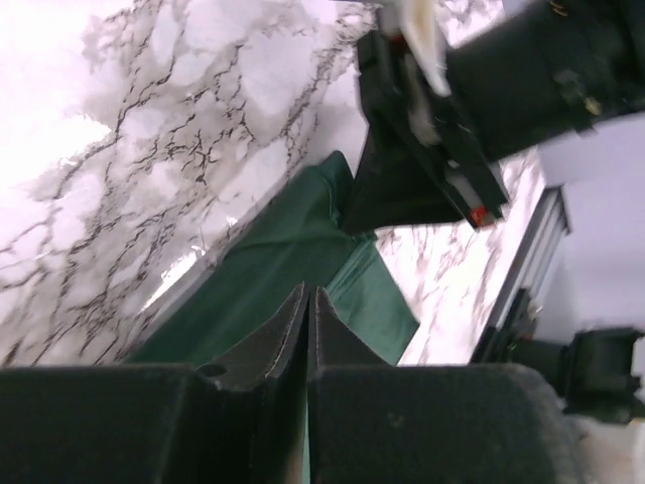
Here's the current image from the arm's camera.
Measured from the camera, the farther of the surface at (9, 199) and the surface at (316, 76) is the surface at (316, 76).
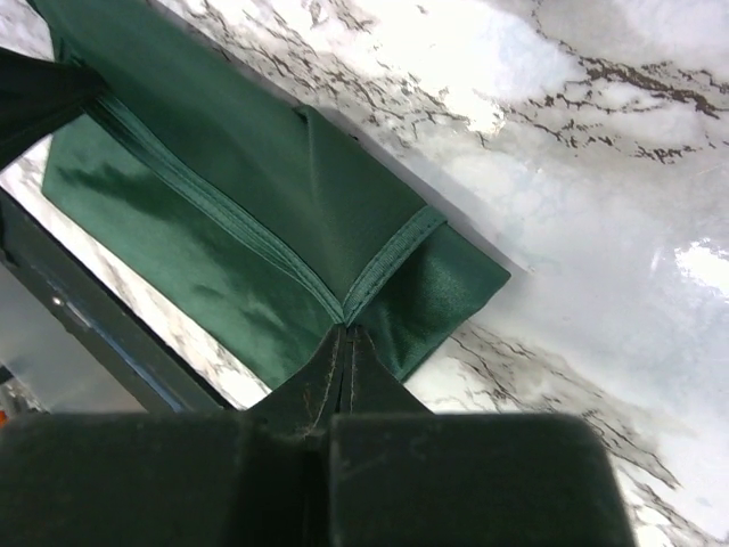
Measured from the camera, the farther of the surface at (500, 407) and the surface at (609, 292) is the surface at (500, 407).
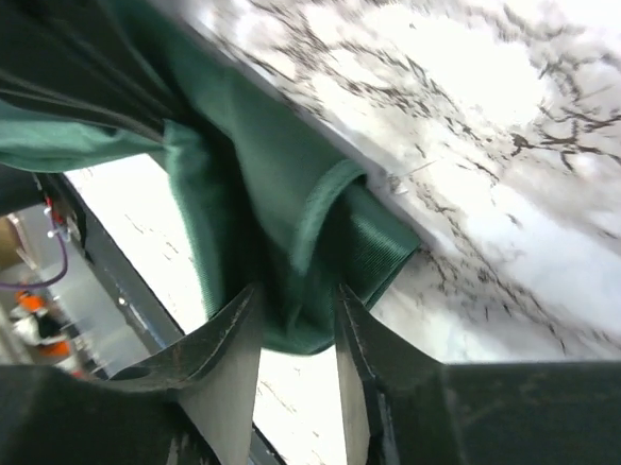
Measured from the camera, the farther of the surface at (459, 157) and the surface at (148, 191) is the surface at (148, 191).
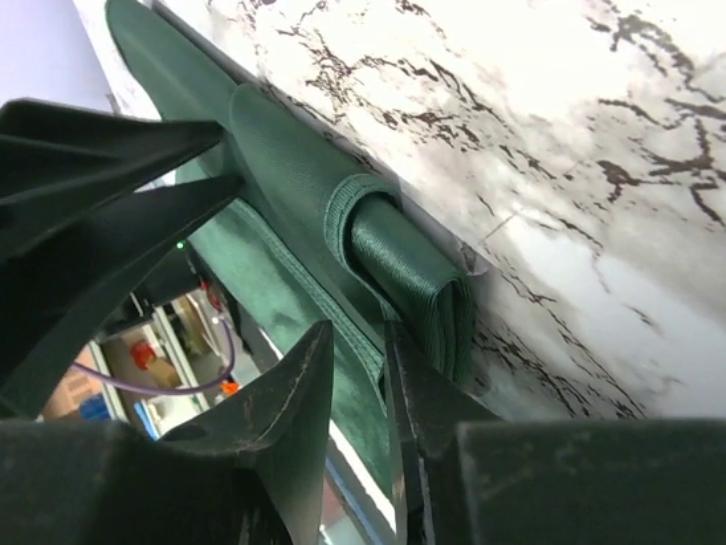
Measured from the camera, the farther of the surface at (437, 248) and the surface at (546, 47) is the surface at (437, 248).
